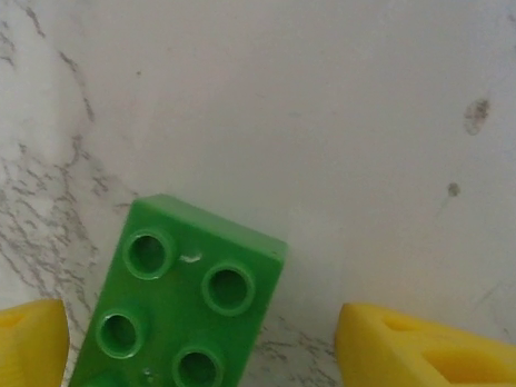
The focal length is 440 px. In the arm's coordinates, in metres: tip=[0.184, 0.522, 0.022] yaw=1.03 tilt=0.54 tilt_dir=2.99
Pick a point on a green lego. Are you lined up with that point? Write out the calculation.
Green lego: pixel (180, 321)
Spot straight below the gripper: (203, 325)
Gap right in the image: about -0.002 m
Gap up in the image: about 0.003 m
Image right, in the arm's axes = (cos(yaw), sin(yaw)) = (cos(1.03), sin(1.03)) = (0.515, 0.857)
Image up, in the arm's axes = (-sin(yaw), cos(yaw)) = (-0.857, 0.515)
Move = gap right * image right + gap up * image up = -0.002 * (0.515, 0.857) + 0.003 * (-0.857, 0.515) = (-0.004, 0.000) m
Goal = tip + move = (0.184, 0.522) + (-0.004, 0.000) = (0.180, 0.522) m
Distance to move = sqrt((-0.004)^2 + 0.000^2) = 0.004 m
Lined up (within 0.02 m)? 0.004 < 0.02, so yes
